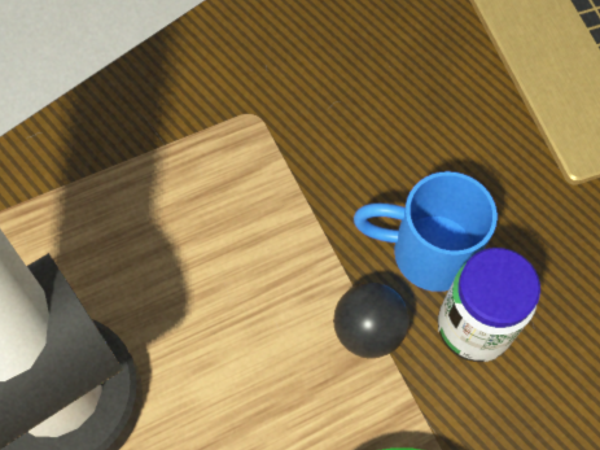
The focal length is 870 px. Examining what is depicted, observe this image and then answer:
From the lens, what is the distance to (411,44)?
79.3cm

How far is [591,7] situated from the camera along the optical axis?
0.80 meters

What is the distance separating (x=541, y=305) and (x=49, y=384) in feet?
1.26

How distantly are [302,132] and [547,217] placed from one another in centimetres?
22.0

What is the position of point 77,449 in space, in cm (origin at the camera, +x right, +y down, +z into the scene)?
(-15.3, 15.4, 60.6)

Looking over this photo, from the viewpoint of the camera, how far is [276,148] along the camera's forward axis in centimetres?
74.5

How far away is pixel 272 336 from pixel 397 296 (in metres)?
0.10

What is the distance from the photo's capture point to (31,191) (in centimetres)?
72.8

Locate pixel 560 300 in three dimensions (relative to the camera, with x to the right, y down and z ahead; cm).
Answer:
(20.9, 6.0, 69.2)

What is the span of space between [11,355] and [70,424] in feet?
0.42

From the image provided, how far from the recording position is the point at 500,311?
0.59m

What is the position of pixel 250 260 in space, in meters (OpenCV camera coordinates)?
(-0.040, 0.028, 0.703)

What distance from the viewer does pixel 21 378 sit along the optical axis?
50.1 cm

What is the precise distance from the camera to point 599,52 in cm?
77.8

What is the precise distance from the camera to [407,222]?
636 millimetres

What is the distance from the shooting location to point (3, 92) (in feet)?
5.63

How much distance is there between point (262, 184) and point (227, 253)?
6.8 centimetres
